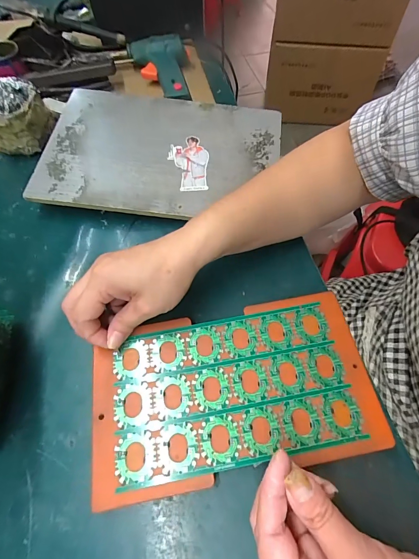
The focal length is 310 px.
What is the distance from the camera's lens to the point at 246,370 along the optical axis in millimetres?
276

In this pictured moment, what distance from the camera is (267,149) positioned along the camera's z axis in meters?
0.41

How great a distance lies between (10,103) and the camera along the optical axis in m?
0.39

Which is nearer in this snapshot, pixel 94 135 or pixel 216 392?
pixel 216 392

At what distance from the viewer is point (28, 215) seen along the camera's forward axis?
389mm

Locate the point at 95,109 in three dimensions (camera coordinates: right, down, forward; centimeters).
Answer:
(-15.5, -23.3, 42.9)

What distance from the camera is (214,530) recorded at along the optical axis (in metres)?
0.24

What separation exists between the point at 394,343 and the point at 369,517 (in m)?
0.14

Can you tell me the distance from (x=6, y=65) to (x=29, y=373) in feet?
1.46

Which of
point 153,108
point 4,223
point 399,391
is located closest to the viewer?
point 399,391

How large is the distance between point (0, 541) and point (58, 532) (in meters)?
0.04

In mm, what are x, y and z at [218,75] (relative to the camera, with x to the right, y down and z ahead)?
(17, -353, 533)

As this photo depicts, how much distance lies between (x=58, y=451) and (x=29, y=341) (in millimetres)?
110

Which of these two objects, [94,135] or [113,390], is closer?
[113,390]

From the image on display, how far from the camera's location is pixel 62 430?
0.28m

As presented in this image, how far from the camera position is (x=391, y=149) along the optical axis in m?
0.25

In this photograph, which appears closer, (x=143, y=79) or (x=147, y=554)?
(x=147, y=554)

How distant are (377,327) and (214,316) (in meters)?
0.17

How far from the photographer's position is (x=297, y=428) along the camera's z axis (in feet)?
0.83

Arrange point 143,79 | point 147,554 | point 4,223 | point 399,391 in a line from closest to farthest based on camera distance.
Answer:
point 147,554
point 399,391
point 4,223
point 143,79

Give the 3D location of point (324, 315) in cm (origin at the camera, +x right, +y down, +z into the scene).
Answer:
(11.1, 3.5, 29.6)

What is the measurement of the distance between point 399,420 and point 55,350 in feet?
1.07

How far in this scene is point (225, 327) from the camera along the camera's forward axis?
29.6cm
